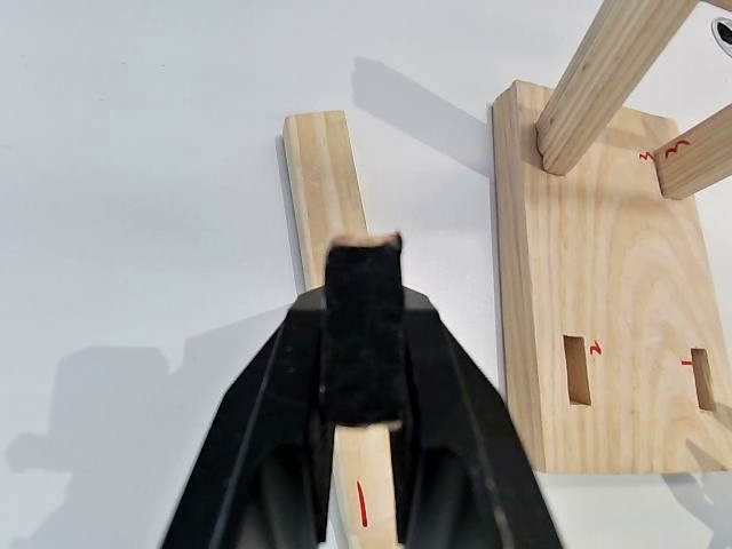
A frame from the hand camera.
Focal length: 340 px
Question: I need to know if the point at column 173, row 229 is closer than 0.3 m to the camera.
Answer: Yes

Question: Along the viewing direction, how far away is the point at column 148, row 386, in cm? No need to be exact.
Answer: About 17 cm

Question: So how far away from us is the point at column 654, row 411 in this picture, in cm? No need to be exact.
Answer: About 19 cm

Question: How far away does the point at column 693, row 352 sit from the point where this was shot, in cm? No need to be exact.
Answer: About 21 cm

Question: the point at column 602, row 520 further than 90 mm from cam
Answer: Yes

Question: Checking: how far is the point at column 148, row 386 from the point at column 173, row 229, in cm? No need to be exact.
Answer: About 8 cm

